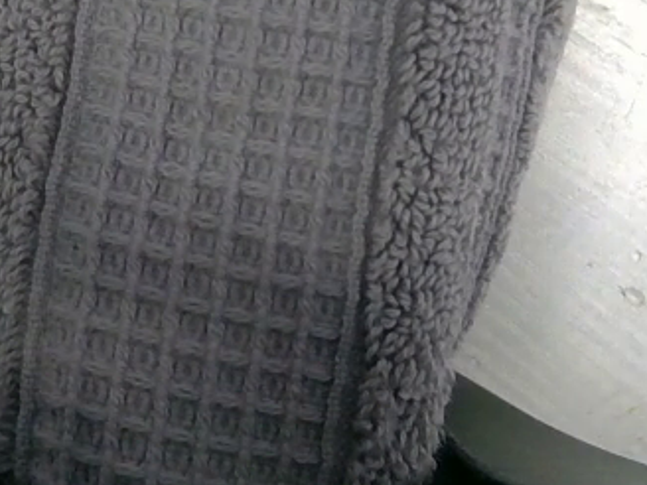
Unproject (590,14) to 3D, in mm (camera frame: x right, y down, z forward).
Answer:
(48, -41, 144)

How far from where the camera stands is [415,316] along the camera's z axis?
0.077 m

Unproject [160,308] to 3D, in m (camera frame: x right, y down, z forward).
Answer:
(-0.016, 0.007, 0.076)

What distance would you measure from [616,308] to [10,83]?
12.3cm

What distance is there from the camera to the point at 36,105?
74mm

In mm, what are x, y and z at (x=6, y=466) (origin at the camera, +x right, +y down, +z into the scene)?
(-31, 22, 75)

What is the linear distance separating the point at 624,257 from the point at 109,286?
0.110 meters

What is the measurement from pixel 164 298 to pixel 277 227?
0.043 ft

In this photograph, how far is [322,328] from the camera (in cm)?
7.7

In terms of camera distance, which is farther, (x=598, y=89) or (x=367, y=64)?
(x=598, y=89)

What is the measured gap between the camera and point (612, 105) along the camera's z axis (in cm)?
14.7

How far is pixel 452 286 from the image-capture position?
79 mm

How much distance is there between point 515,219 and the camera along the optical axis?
15.5 cm

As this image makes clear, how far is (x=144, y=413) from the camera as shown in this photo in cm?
7.6

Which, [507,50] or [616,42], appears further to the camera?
[616,42]

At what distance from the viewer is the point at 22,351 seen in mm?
76

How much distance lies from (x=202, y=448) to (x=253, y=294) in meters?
0.016

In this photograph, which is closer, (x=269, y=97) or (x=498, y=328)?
(x=269, y=97)

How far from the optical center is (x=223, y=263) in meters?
0.076

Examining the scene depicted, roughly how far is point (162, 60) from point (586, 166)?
9.9cm
